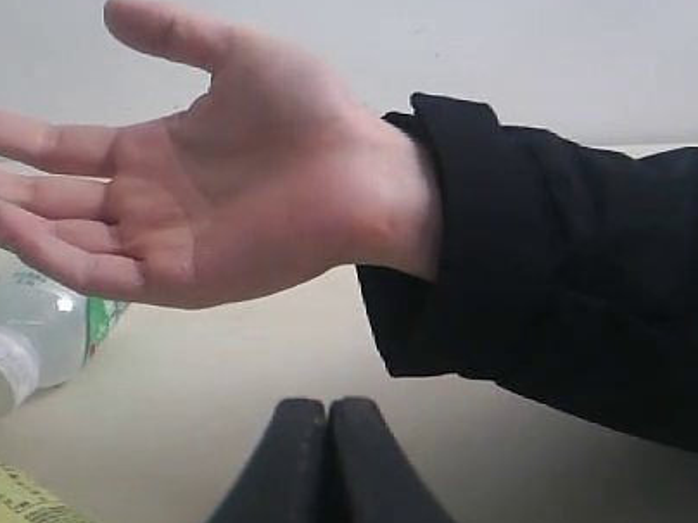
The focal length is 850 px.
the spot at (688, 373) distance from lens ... 272 millimeters
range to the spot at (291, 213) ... 256 millimeters
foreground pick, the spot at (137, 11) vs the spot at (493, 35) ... The spot at (137, 11)
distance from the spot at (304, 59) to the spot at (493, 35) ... 431 millimeters
